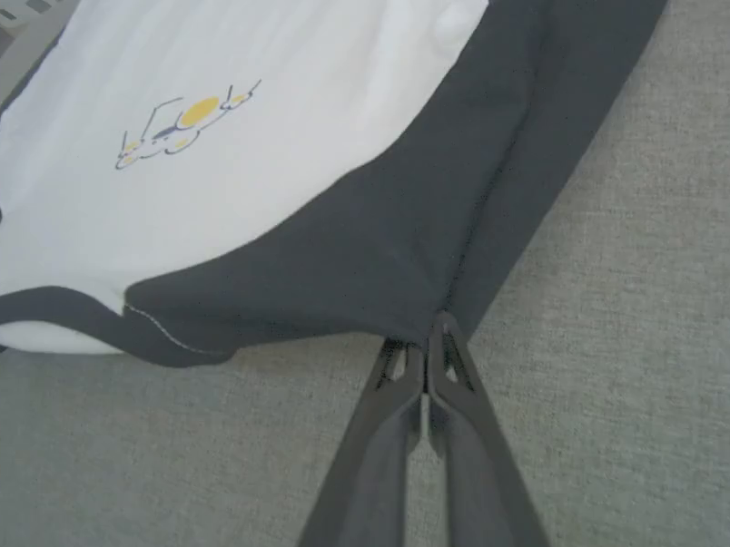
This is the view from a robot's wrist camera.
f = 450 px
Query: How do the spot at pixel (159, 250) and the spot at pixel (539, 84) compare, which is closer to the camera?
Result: the spot at pixel (539, 84)
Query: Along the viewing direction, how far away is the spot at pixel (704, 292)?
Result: roughly 12.6 centimetres
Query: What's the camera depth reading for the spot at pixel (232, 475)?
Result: roughly 17.5 centimetres
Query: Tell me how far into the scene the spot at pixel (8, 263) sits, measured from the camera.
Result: roughly 27.9 centimetres
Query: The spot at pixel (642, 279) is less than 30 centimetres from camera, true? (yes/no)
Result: yes
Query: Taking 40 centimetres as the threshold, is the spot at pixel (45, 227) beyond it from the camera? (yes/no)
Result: no
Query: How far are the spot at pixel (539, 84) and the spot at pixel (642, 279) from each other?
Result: roughly 8.4 centimetres
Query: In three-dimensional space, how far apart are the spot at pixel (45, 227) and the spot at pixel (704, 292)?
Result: roughly 33.2 centimetres
